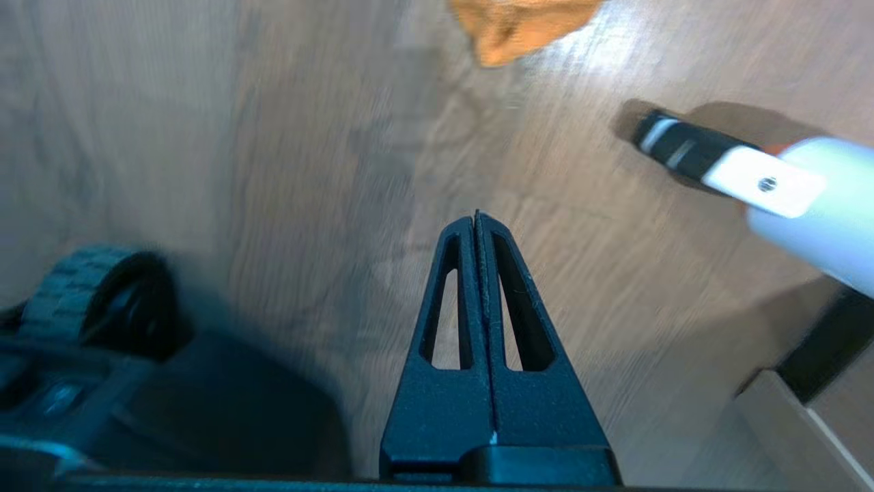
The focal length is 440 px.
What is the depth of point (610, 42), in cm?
35.0
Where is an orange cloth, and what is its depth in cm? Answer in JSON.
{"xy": [511, 26], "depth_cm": 31.3}
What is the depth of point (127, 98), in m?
0.404
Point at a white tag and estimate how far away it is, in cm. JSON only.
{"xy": [756, 178], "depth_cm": 26.7}
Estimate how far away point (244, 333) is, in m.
0.525
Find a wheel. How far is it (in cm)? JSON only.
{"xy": [101, 305], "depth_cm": 39.1}
